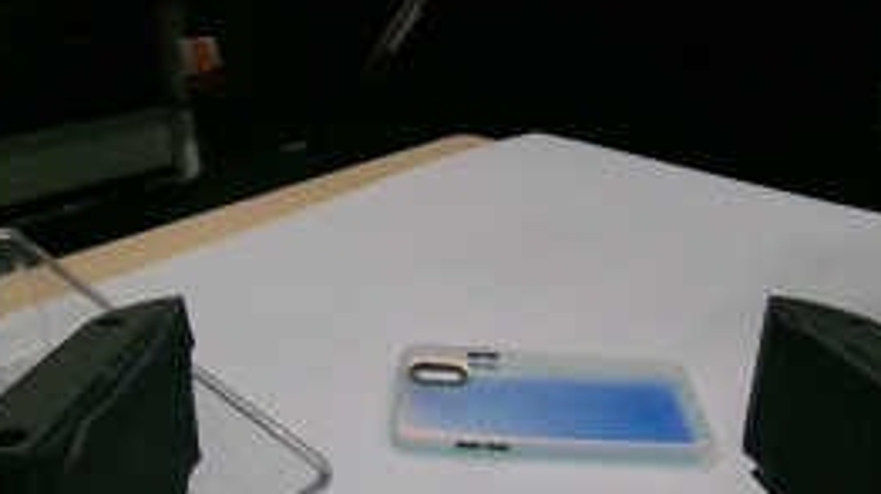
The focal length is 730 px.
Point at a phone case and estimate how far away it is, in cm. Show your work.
Pixel: (489, 401)
Endpoints: (399, 395), (704, 414)
Apparent size = √((704 - 399)² + (414 - 395)²) = 306 px
Physical size ≈ 15.0 cm
Depth = focal length · physical size / apparent size = 730 · 15.0 / 306 = 35.8 cm
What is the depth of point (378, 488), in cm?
31.2
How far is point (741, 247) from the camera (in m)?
0.53
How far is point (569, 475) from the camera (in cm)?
32.1
